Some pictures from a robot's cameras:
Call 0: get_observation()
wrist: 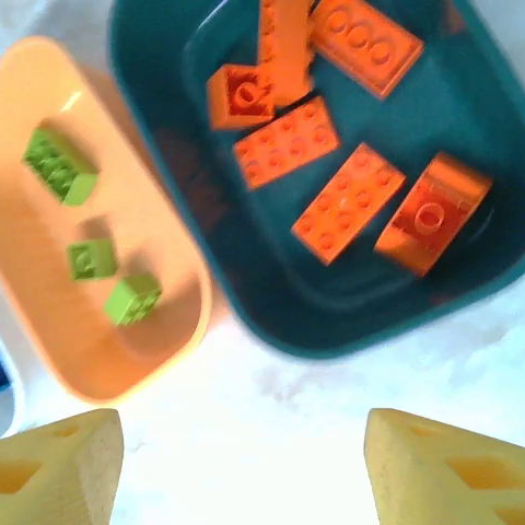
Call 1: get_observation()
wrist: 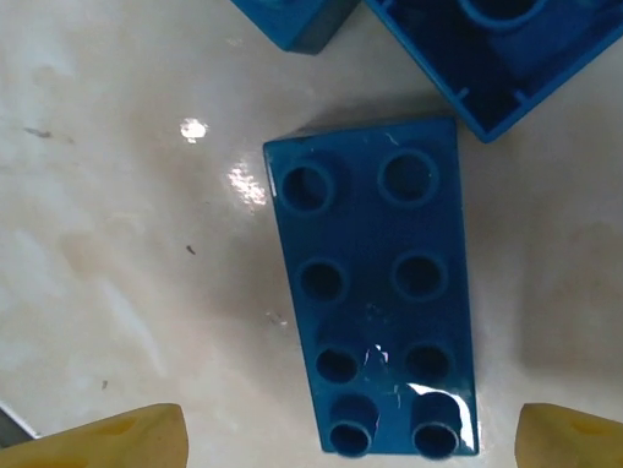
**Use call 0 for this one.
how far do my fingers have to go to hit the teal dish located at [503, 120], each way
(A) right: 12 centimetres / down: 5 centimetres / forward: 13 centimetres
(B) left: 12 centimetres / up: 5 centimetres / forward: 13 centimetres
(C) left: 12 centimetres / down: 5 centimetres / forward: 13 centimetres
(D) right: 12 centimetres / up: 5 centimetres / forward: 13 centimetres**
(D) right: 12 centimetres / up: 5 centimetres / forward: 13 centimetres

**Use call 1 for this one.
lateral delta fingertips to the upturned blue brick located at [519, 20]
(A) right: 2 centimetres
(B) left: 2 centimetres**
(A) right: 2 centimetres

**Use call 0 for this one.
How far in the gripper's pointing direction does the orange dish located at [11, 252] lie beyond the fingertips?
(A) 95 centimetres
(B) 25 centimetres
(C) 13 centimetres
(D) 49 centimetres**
(B) 25 centimetres

